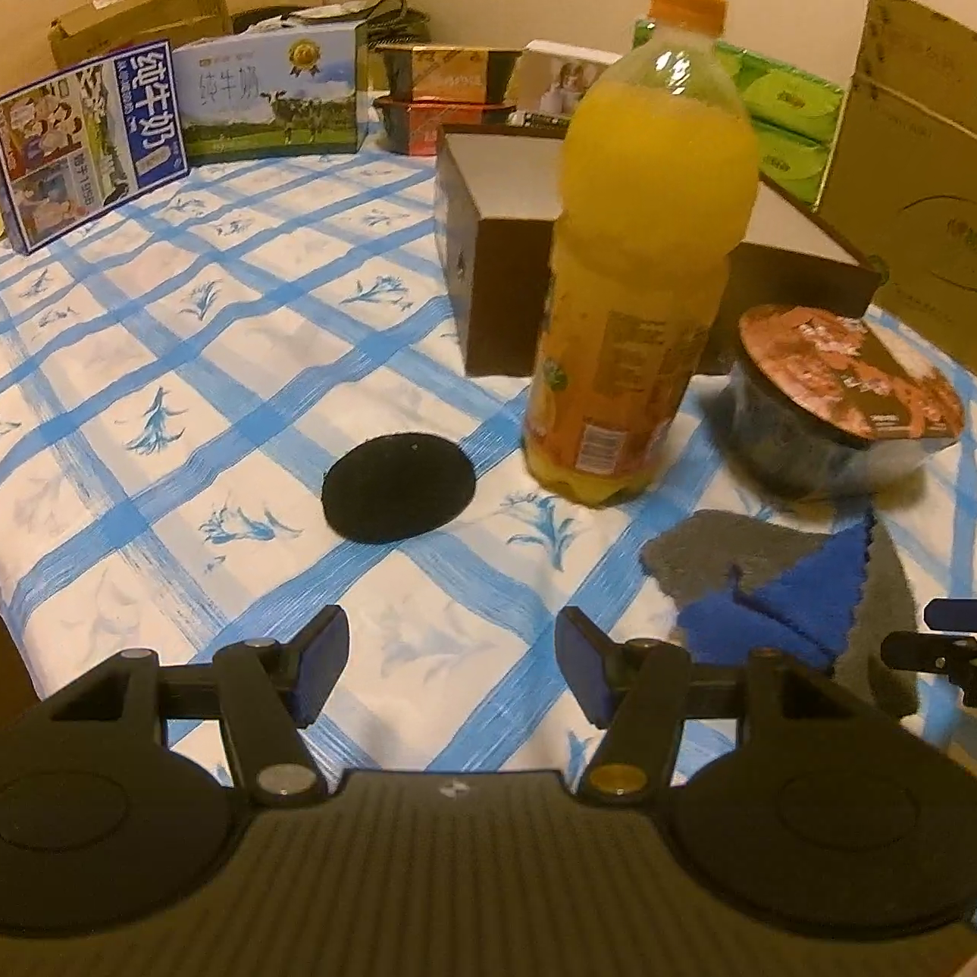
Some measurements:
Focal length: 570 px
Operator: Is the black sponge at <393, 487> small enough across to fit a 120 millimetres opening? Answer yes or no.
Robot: yes
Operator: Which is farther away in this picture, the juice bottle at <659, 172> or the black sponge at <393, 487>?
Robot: the black sponge
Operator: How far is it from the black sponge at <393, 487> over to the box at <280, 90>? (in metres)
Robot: 0.68 metres
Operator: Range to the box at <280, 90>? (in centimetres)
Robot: 64 centimetres
